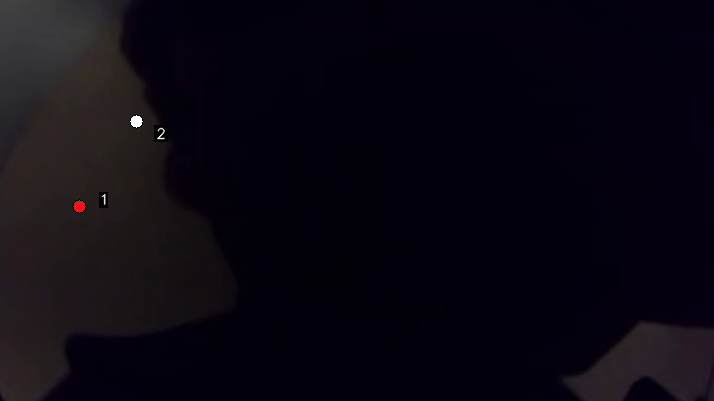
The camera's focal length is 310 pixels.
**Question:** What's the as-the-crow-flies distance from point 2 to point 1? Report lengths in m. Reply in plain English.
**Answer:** My estimate is 0.072 metres.

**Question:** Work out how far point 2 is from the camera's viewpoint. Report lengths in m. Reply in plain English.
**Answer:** About 0.168 metres from the camera.

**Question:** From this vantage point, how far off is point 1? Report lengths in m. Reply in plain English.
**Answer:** Maybe 0.143 metres.

